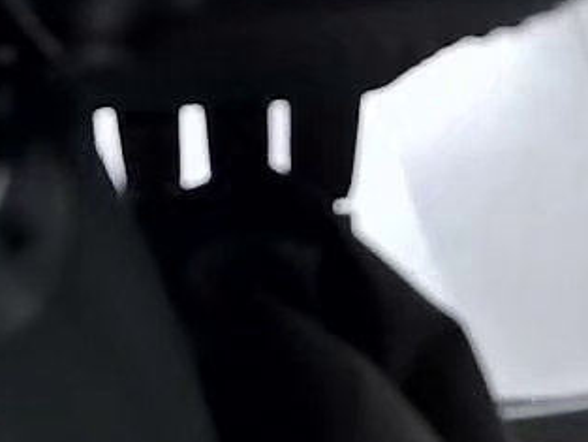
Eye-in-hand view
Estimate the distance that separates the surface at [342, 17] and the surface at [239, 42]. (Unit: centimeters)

1.2 cm

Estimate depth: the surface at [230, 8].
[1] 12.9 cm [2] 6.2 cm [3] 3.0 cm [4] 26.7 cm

[2] 6.2 cm

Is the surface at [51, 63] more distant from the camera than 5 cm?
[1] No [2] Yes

[2] Yes

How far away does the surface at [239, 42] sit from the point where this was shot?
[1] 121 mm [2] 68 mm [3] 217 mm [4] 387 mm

[2] 68 mm

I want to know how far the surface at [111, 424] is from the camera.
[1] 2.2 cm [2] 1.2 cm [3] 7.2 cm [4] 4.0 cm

[3] 7.2 cm

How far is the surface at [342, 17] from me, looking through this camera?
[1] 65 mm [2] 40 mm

[1] 65 mm

